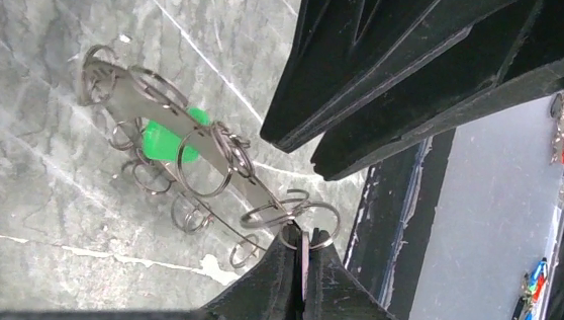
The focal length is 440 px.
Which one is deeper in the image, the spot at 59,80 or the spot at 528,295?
spot at 528,295
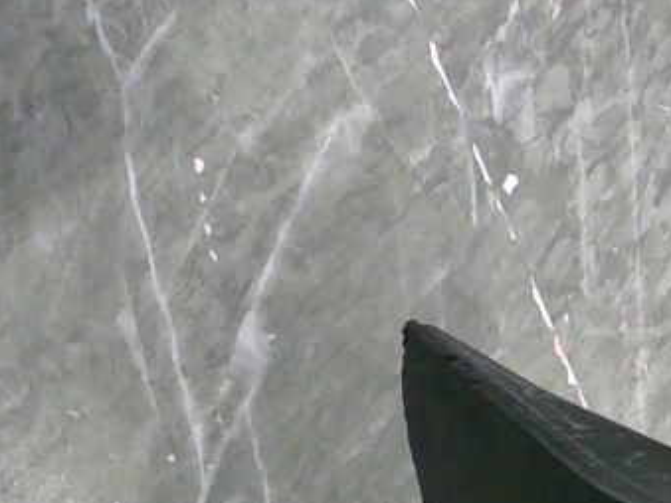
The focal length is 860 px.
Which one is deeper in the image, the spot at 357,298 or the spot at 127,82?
spot at 357,298
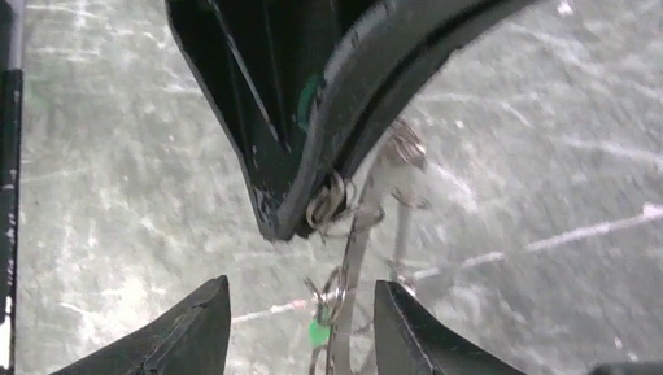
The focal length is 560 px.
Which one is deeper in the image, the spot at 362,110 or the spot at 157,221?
spot at 157,221
